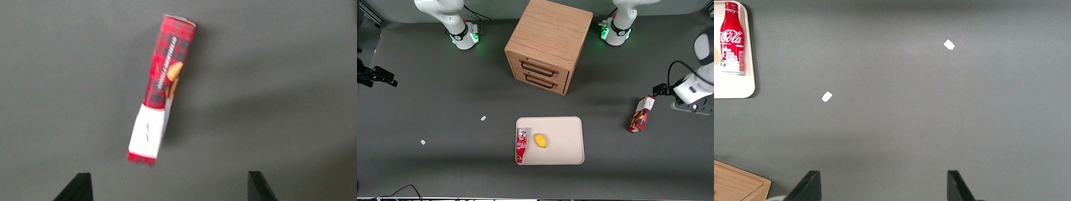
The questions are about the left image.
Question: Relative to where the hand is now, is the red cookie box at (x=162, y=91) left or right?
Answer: left

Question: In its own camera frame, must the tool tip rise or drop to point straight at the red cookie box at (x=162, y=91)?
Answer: up

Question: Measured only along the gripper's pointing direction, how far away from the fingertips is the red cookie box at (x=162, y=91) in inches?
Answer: 7.3

